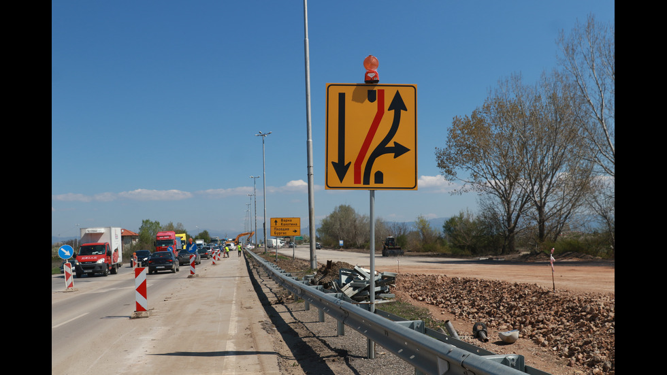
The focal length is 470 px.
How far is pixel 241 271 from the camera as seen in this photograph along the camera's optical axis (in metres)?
30.6

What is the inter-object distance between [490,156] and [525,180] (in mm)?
3615

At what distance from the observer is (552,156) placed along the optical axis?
1497 inches

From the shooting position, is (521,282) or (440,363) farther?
(521,282)

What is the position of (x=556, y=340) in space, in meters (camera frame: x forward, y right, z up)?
(7.29, 3.49, -2.40)

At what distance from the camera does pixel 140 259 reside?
41312 mm

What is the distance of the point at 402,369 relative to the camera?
573 centimetres

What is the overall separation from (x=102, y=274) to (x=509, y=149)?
33.7m

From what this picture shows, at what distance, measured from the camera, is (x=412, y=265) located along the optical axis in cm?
3164

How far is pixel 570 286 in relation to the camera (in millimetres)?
14664

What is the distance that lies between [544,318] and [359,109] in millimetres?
5977

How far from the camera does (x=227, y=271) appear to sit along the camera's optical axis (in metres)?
31.3

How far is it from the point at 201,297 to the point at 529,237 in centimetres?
3310

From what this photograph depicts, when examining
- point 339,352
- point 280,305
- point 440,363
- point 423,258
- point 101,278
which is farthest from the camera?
point 423,258

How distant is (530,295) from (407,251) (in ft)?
175

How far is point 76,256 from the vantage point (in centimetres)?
3183

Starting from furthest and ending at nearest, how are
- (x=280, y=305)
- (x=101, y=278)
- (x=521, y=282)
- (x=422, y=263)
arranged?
(x=422, y=263)
(x=101, y=278)
(x=521, y=282)
(x=280, y=305)

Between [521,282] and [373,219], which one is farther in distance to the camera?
[521,282]

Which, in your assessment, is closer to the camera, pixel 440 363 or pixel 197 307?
pixel 440 363

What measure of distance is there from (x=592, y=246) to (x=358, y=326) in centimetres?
3410

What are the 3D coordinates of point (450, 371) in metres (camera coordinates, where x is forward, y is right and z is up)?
(3.72, 0.93, -1.47)

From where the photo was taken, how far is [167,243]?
2250 inches

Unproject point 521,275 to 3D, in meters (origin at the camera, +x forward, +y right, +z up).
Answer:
(21.14, 8.53, -4.01)
